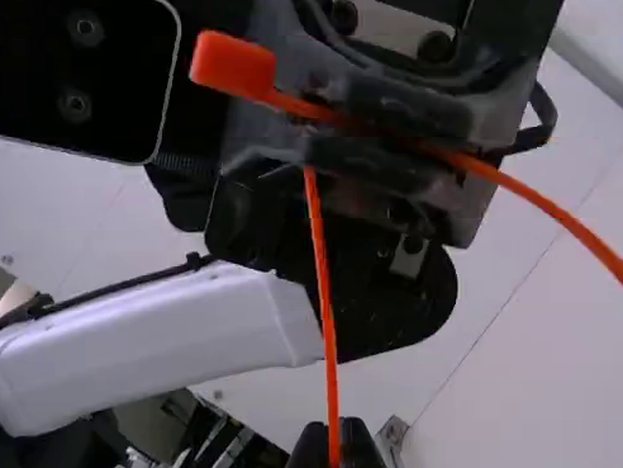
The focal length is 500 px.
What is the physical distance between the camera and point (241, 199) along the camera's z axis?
0.131m

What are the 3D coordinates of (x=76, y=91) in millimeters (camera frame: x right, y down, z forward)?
(-57, -34, 125)

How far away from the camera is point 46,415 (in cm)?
25.7

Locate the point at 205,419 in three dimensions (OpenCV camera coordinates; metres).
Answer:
(-0.369, 0.647, 1.717)

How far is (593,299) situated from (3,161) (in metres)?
0.858

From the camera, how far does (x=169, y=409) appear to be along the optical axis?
1.809 metres

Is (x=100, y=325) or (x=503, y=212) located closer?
(x=100, y=325)

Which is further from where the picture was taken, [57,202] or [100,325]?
[57,202]

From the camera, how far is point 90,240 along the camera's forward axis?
781 millimetres

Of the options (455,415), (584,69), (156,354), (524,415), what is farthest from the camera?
(584,69)

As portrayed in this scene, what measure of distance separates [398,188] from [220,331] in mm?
192

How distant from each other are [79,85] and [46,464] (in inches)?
9.54

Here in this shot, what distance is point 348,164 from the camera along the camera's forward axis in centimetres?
5.7

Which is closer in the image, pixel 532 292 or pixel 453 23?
pixel 453 23

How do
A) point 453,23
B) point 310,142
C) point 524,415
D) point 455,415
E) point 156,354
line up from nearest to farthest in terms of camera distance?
1. point 310,142
2. point 453,23
3. point 156,354
4. point 524,415
5. point 455,415

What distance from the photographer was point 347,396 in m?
0.804

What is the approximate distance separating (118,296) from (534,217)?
68.4 centimetres

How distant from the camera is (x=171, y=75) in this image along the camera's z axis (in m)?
0.130

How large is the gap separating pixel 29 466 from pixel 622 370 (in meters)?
0.519

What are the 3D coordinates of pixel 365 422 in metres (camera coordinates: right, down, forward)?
(0.090, 0.315, 0.807)

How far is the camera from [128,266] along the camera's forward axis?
78.3 cm

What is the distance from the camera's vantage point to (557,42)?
29.83 inches

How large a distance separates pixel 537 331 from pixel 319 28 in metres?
0.668
